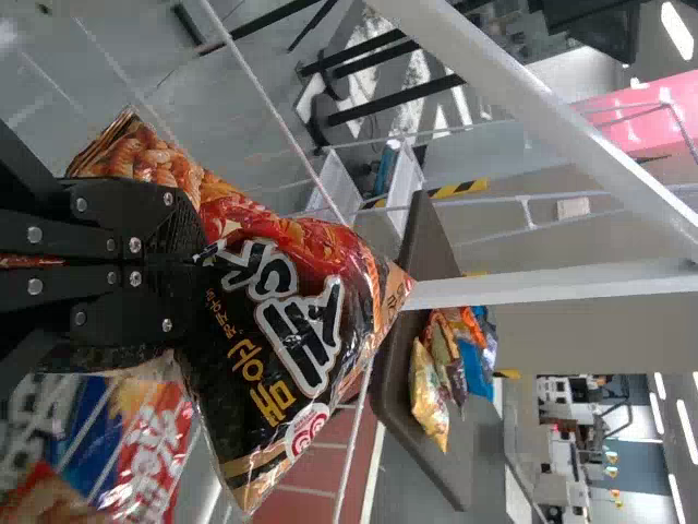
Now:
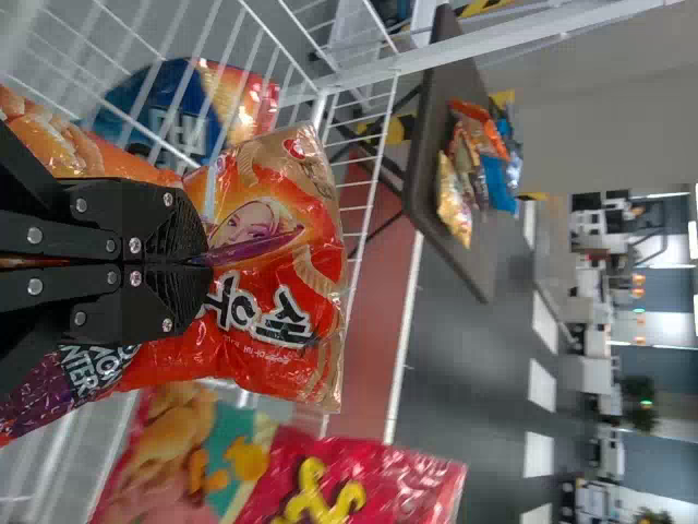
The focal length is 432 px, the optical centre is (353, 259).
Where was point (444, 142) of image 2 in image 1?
[419, 329]
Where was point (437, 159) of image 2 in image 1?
[412, 348]
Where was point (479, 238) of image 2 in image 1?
[456, 437]
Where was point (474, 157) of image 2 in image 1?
[453, 348]
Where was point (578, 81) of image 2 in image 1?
[546, 266]
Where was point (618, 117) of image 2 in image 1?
[587, 302]
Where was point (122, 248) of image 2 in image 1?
on the gripper
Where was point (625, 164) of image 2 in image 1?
[597, 348]
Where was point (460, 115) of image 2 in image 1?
hidden
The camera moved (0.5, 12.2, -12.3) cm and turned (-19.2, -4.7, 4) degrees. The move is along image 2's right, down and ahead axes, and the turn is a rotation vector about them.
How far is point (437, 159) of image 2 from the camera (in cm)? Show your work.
In image 1: (412, 348)
Lens distortion: small
Corrected for the turn = (412, 348) rotated by (19.2, 4.7, -4) degrees = (449, 196)
Shift in y = 196 - 159 = 37 px
Pixels from centre = 196 - 259 = -63 px
Depth = (focal length · move down - pixels from centre · move ahead) / shift = (432 · 12.2 - (-63) · (-12.3)) / 37 = (5270.4 - 774.9) / 37 = 4495.5 / 37 = 121.5 cm
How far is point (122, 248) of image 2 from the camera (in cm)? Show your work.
In image 1: it moves with the camera, so can't triangulate
Depth ≈ 12.5 cm
